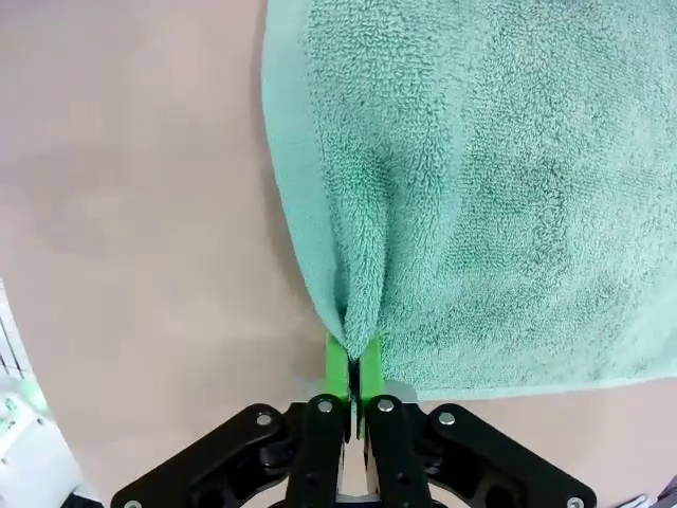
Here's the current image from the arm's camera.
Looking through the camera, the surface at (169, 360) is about 0.161 metres away.
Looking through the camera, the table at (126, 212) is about 0.134 metres away.
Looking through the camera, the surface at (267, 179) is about 0.133 metres away.
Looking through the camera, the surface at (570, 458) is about 0.211 metres away.
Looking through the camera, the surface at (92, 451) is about 0.188 metres away.
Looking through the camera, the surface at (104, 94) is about 0.116 metres away.
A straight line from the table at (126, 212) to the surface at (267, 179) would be 0.059 metres long.
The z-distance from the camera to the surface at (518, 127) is 0.113 metres.
